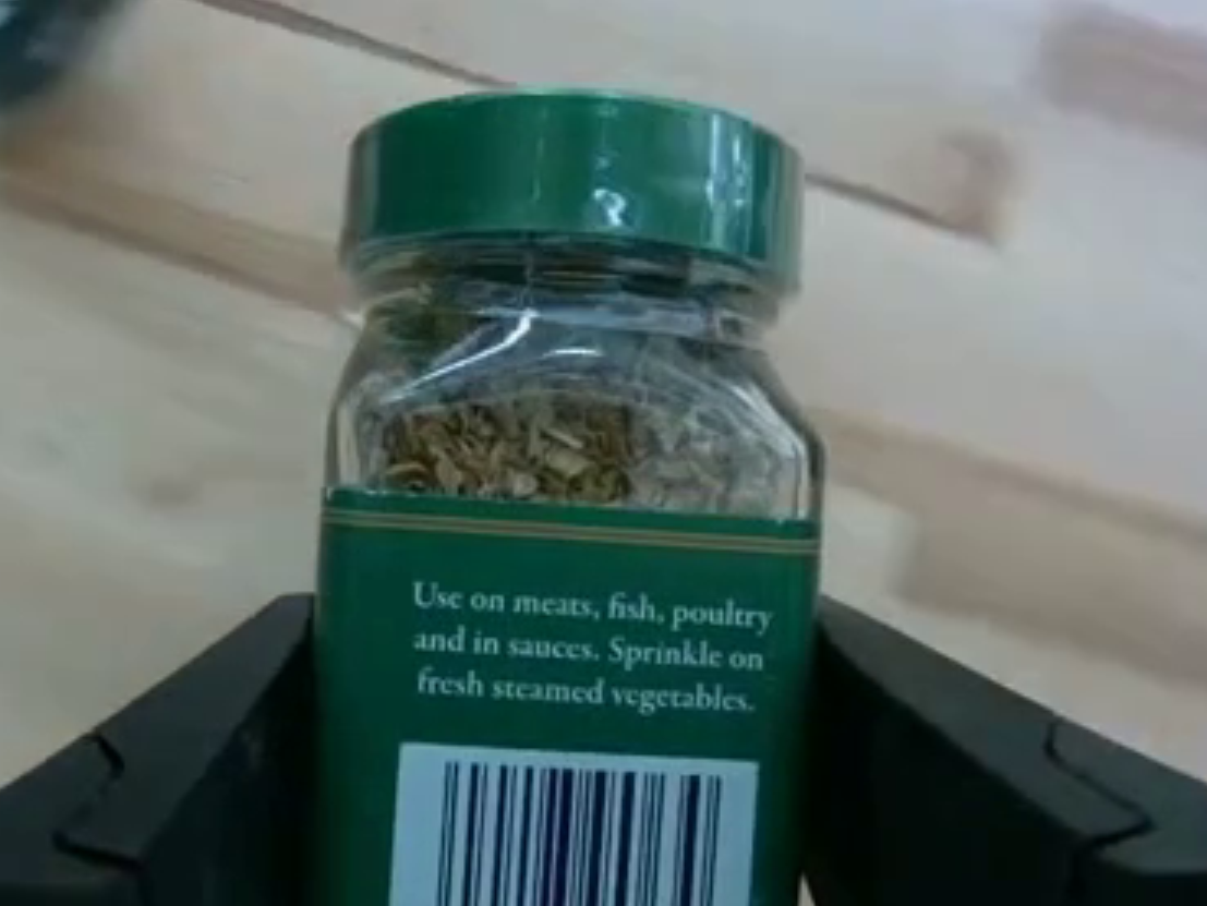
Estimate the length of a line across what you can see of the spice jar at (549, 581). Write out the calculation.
True span ≈ 4.0 cm
Endpoints: (320, 569), (816, 596)
Span in the image = sqrt((816 - 320)^2 + (596 - 569)^2) = 497 px
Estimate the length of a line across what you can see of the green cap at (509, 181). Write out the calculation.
True span ≈ 3.9 cm
Endpoints: (347, 175), (798, 192)
Span in the image = sqrt((798 - 347)^2 + (192 - 175)^2) = 451 px
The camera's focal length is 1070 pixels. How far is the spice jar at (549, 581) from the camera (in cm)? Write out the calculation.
Depth = focal length * true span / span in the image = 1070 * 4.0 / 497 = 8.6 cm
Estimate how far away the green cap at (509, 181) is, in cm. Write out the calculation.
Depth = focal length * true span / span in the image = 1070 * 3.9 / 451 = 9.3 cm
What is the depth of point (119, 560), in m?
0.165
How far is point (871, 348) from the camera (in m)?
0.161
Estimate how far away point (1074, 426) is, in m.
0.157
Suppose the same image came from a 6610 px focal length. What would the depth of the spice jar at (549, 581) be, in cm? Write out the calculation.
Depth = focal length * true span / span in the image = 6610 * 4.0 / 497 = 53.2 cm
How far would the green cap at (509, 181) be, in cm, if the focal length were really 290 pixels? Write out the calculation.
Depth = focal length * true span / span in the image = 290 * 3.9 / 451 = 2.5 cm
